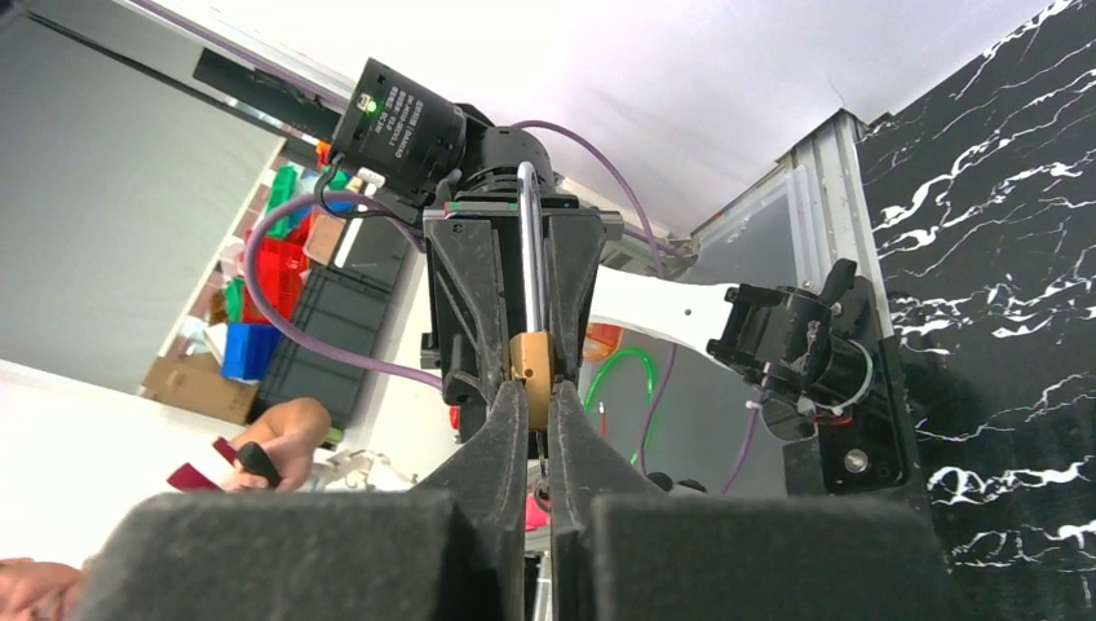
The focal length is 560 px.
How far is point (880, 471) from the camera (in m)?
0.44
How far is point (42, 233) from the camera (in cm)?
219.8
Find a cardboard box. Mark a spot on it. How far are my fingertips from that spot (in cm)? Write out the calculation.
Where the fingertips would meet: at (541, 388), depth ≈ 14.9 cm
Cardboard box: at (184, 382), depth ≈ 190.6 cm
Forward = object depth - fingertip depth = 190.6 - 14.9 = 175.7 cm
Right of the fingertips ≈ -124.9 cm
Down from the fingertips ≈ 20.7 cm
Distance = √(forward² + right² + down²) = √(175.7² + (-124.9)² + 20.7²) = 216.6 cm
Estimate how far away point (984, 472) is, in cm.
38.3
